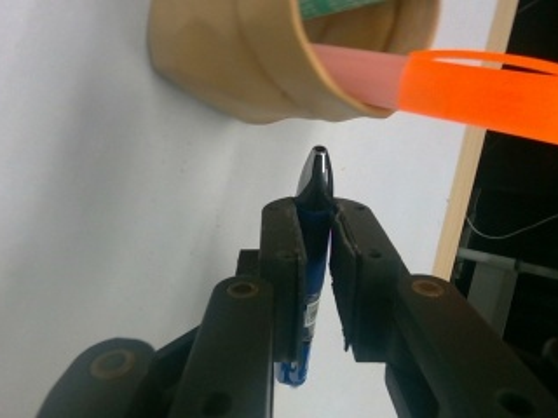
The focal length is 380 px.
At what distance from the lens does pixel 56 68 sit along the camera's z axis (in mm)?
120

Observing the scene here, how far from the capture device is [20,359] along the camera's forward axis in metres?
0.12

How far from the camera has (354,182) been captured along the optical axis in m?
0.23

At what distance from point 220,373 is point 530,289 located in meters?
1.57

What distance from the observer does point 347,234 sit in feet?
0.28

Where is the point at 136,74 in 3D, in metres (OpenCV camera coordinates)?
(-0.052, -0.049, 0.137)

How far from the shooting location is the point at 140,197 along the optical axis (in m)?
0.14

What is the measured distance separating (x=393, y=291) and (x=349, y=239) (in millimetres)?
16

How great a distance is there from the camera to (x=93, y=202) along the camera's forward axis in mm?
133

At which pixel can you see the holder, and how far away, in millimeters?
(260, 60), 100 millimeters

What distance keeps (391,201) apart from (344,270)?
0.19 meters

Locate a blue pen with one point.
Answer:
(313, 262)

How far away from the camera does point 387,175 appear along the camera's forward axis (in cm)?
25.6

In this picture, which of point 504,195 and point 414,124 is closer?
point 414,124

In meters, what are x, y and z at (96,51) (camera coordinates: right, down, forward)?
(-0.062, -0.053, 0.128)

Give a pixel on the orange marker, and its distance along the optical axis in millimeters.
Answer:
(494, 96), 85 millimeters

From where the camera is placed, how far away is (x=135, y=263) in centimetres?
14.6

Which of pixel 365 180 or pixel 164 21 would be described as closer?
pixel 164 21

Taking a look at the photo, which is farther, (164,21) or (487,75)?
(164,21)

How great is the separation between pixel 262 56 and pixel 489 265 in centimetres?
155.4
